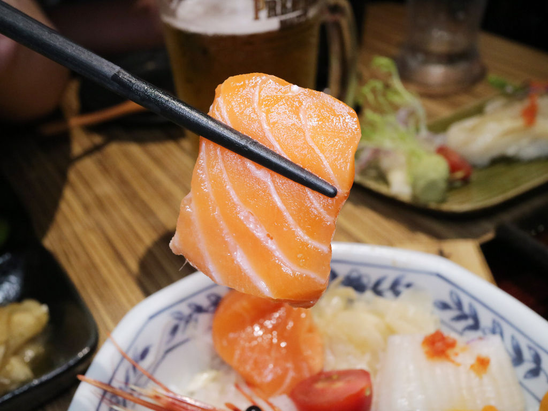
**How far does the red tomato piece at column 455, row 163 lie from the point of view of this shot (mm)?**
315 millimeters.

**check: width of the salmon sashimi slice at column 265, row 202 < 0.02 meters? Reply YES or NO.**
NO.

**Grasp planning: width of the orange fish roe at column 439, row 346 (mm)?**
10 millimeters.

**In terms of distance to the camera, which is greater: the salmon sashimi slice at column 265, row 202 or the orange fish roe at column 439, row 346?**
The orange fish roe.

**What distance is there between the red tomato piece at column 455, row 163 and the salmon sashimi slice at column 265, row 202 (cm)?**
19.1 centimeters.

